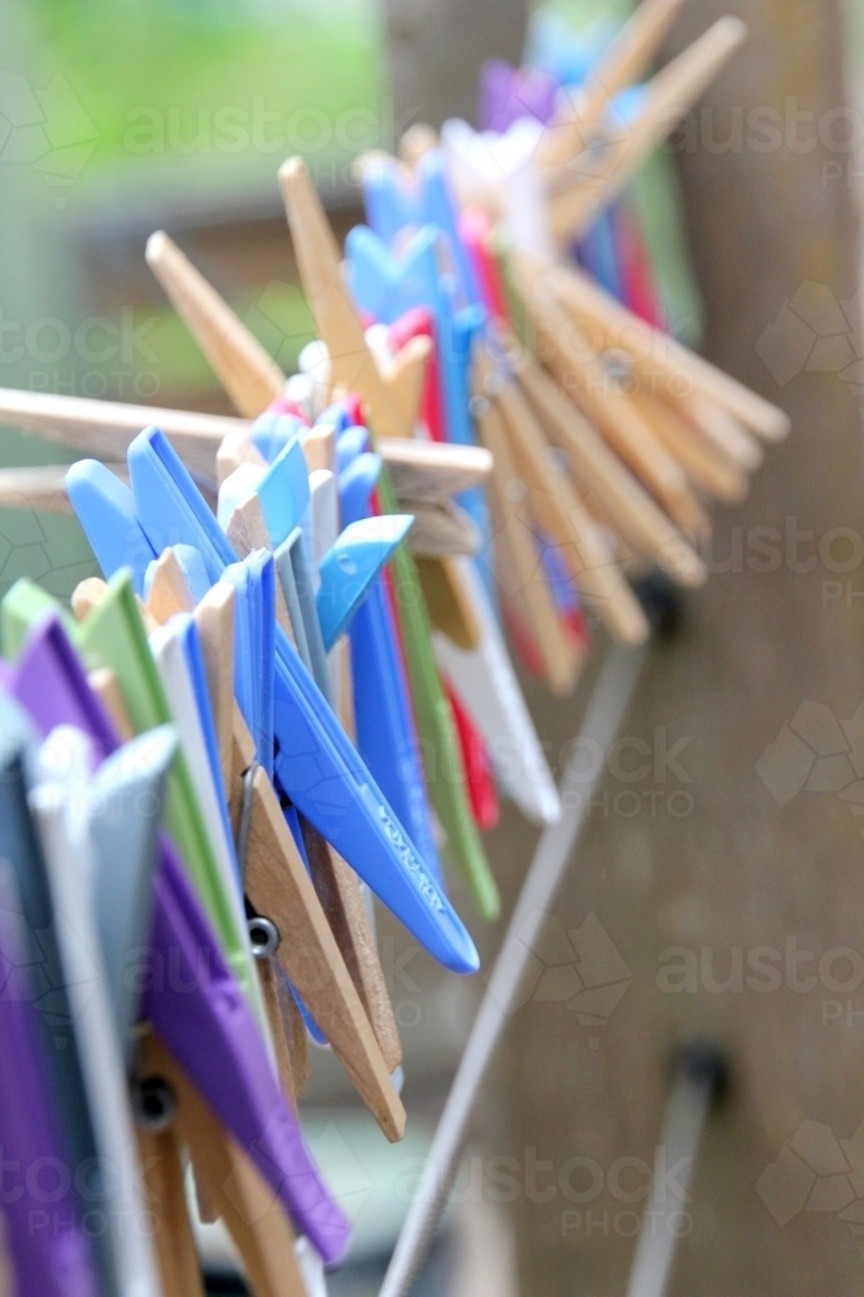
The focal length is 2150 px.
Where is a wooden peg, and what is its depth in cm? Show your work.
Position in the image: (315, 955)
Opposite edges: (256, 773), (393, 1139)
Size in the image = sqrt((393 - 256)**2 + (1139 - 773)**2) = 391 px
Physical size ~ 4.1 cm
Depth = focal length * physical size / size in the image = 2150 * 4.1 / 391 = 22.5 cm
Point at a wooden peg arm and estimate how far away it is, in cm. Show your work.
Position in the image: (217, 330)
Opposite edges: (151, 235), (269, 404)
Size in the image = sqrt((269 - 151)**2 + (404 - 235)**2) = 206 px
Physical size ~ 2.9 cm
Depth = focal length * physical size / size in the image = 2150 * 2.9 / 206 = 30.3 cm
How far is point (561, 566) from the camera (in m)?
0.40
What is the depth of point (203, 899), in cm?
20.2
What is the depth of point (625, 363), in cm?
41.5
